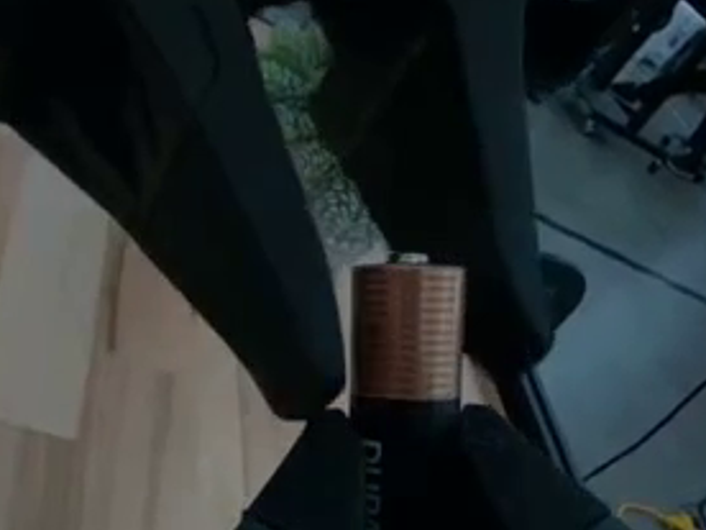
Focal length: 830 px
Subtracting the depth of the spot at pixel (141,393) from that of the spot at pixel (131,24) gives -24.4 centimetres.
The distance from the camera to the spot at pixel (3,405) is 29.9 centimetres.
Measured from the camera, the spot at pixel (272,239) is 9.8 centimetres away.
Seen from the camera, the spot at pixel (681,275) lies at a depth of 372.8 centimetres.
